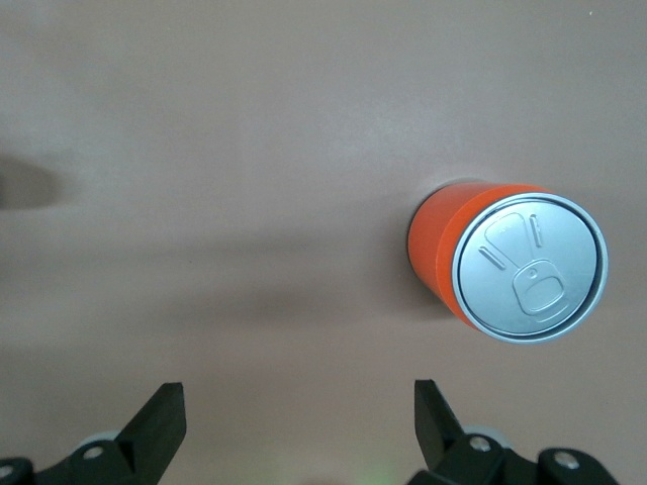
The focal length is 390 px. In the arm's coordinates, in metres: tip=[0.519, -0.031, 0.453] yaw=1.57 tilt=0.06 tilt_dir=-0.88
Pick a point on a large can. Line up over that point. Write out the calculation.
Large can: at (513, 257)
Going straight down, the gripper lands at: (328, 237)
Gap right in the image ≈ 0.200 m
Gap up in the image ≈ 0.005 m (measured parallel to the ground, though from here the point appears below the landing spot)
Image right, in the arm's axes = (cos(yaw), sin(yaw)) = (cos(1.57), sin(1.57)) = (0.001, 1.000)
Image up, in the arm's axes = (-sin(yaw), cos(yaw)) = (-1.000, 0.001)
Move = gap right · image right + gap up · image up = 0.200 · (0.001, 1.000) + 0.005 · (-1.000, 0.001) = (-0.005, 0.200) m
New position = tip + move = (0.519, -0.031) + (-0.005, 0.200) = (0.514, 0.169) m
Length of the move = √((-0.005)² + 0.200²) = 0.200 m
Lined up already (within 0.02 m)? 0.200 ≥ 0.02, so no
